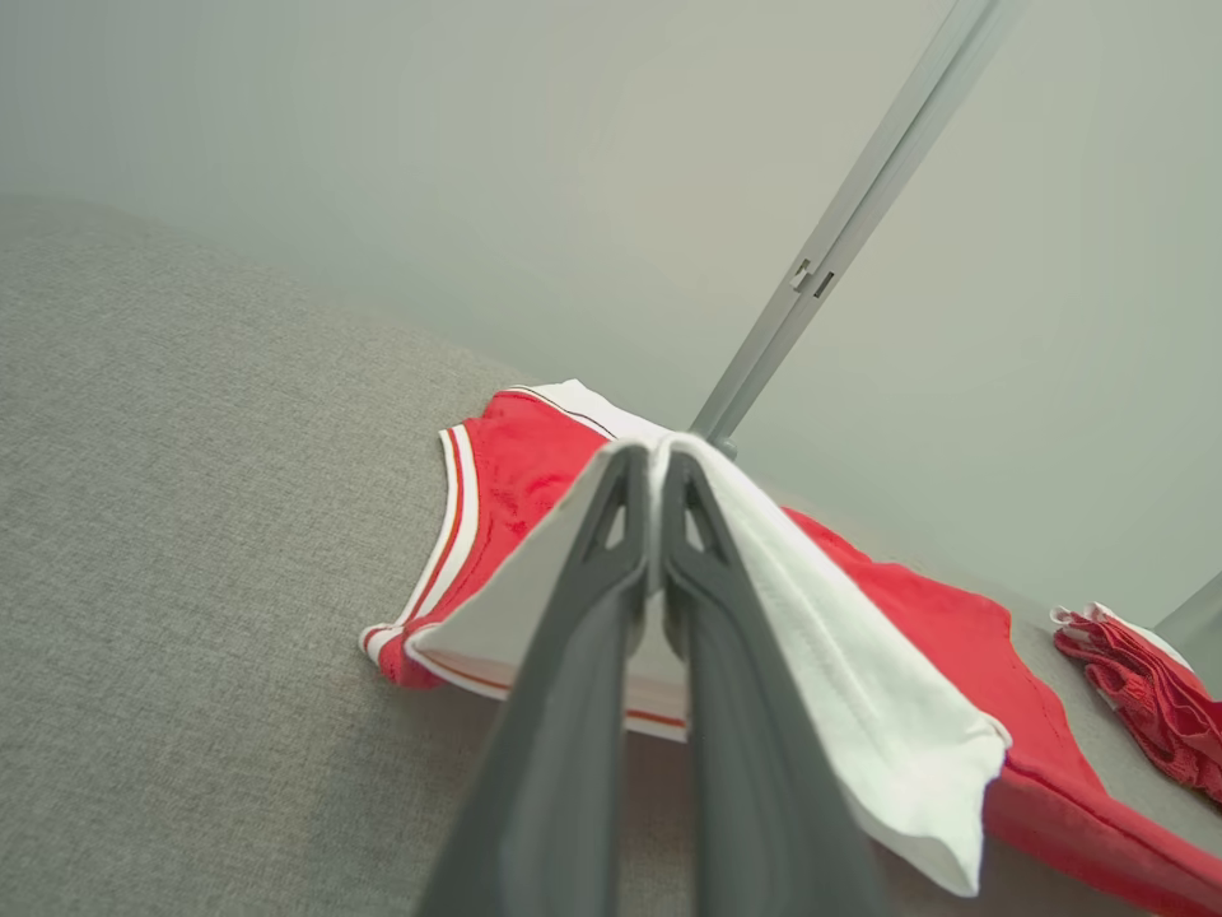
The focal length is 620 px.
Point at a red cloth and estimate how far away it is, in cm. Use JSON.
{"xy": [1198, 736], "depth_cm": 38.9}
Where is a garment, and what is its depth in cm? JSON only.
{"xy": [518, 450], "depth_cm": 34.1}
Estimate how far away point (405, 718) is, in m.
0.204
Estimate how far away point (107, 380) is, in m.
0.257
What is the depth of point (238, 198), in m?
0.646
